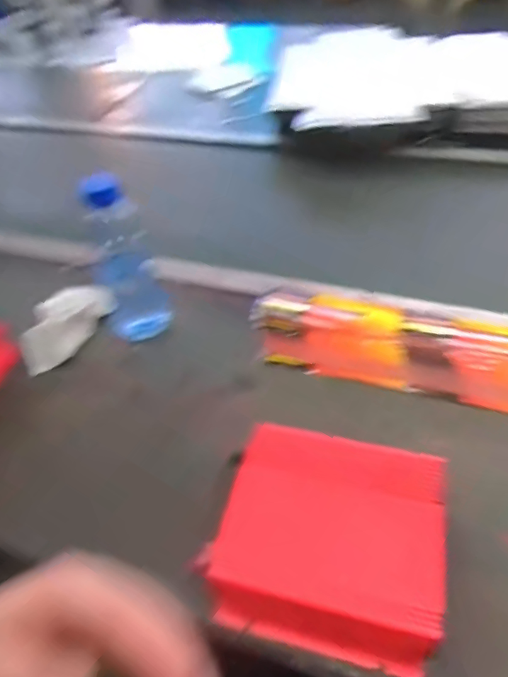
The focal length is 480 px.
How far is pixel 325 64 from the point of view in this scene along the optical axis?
1083 millimetres

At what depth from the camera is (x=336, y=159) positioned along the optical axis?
3.169 ft

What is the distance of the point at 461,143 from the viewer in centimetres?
91.2

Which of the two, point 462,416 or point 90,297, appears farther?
point 90,297

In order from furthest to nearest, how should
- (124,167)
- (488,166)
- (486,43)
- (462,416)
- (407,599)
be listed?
(486,43) → (488,166) → (124,167) → (462,416) → (407,599)

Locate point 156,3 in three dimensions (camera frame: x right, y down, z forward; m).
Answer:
(-0.452, -1.552, 2.235)

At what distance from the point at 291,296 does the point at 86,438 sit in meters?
0.313

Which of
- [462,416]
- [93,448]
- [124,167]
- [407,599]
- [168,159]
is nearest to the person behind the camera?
[407,599]

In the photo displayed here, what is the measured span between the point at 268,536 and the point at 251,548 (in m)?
0.017

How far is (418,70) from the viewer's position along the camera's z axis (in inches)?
40.89

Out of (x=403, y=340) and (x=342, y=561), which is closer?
(x=342, y=561)

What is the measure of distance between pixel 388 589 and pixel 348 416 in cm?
22.7

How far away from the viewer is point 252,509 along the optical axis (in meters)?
0.402

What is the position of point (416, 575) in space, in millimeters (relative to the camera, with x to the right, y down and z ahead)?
(120, 175, 359)

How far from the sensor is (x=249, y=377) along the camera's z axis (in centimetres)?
58.0

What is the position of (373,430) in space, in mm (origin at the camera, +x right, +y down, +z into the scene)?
(137, 106, 557)

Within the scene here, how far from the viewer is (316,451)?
0.426 metres

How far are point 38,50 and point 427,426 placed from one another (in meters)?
1.632

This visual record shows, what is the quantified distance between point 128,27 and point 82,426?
186.2cm

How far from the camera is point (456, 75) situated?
0.985 meters

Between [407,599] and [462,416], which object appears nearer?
[407,599]

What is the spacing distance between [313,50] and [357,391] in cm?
89.9

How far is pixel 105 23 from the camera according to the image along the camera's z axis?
1.737 metres
